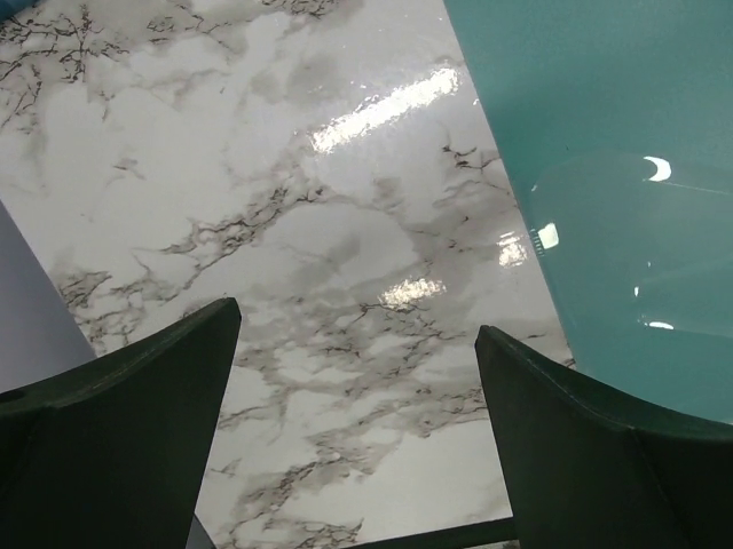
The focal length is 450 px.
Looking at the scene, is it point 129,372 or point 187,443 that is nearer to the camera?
point 129,372

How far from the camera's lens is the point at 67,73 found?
0.229 metres

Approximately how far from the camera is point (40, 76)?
23.2cm

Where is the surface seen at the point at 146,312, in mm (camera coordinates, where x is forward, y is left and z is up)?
(269, 135, -20)

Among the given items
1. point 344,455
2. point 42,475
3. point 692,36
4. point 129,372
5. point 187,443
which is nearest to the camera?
point 42,475

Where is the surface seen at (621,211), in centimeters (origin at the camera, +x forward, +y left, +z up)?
(20.8, -11.8, 3.2)

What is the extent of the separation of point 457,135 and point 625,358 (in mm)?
144

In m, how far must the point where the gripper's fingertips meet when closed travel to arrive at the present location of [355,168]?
0.104

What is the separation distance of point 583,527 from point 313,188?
188mm

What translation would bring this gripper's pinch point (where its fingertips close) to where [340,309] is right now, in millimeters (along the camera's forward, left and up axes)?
(99, 10, 3)

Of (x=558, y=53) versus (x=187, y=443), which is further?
(x=558, y=53)

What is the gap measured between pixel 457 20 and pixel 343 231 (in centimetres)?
11.0

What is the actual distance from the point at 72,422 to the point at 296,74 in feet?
0.610

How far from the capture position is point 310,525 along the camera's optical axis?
30.5cm

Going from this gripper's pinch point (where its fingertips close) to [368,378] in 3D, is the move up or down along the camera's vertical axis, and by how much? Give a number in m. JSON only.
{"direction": "down", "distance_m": 0.038}

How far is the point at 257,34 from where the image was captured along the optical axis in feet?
0.686

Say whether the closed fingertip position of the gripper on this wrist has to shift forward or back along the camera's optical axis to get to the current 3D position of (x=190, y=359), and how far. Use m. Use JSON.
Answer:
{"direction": "back", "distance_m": 0.031}

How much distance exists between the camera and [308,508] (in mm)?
300

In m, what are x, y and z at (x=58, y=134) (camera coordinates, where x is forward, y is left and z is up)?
(0.241, 0.169, 0.079)

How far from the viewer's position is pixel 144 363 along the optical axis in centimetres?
10.1

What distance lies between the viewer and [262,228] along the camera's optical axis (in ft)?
0.787

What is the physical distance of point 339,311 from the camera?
249 millimetres

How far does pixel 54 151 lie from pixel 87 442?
0.234 m

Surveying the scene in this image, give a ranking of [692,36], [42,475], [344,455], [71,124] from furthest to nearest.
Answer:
[344,455], [71,124], [692,36], [42,475]

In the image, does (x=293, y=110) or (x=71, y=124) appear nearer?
(x=293, y=110)

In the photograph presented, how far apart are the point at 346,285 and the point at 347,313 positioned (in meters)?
0.017

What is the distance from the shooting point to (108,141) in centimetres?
23.7
